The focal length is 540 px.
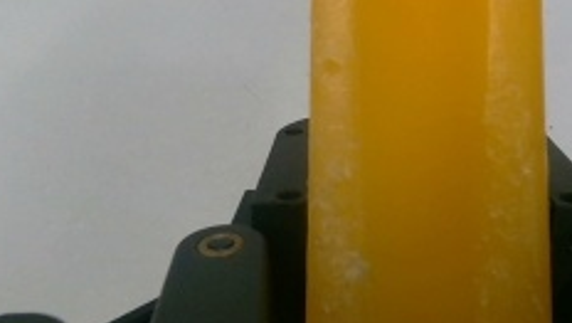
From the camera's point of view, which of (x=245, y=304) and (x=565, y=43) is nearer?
(x=245, y=304)

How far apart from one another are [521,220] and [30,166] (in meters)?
0.17

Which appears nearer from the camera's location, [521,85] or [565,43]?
[521,85]

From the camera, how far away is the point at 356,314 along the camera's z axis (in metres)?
0.07

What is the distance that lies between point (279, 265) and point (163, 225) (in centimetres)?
10.5

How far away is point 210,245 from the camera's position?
0.08 meters

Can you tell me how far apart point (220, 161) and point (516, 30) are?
12.6 centimetres

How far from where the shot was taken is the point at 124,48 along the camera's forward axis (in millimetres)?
195

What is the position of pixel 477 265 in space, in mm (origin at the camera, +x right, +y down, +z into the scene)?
(26, 14, 68)

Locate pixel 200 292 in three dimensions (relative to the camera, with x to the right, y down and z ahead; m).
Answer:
(-0.010, 0.017, 0.070)

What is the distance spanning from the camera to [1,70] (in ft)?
0.64

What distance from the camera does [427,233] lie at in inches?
2.76

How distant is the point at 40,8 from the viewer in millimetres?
199

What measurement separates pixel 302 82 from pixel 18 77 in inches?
3.70

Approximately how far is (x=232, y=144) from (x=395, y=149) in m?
0.12

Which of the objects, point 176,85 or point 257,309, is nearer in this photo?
point 257,309

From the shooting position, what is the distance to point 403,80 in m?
0.07

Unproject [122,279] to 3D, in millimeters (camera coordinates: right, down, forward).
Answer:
(-51, 38, 180)

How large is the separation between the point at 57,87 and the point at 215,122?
53 millimetres

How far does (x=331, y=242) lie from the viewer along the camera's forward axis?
2.90 inches

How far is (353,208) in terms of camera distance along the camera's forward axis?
7.3 cm
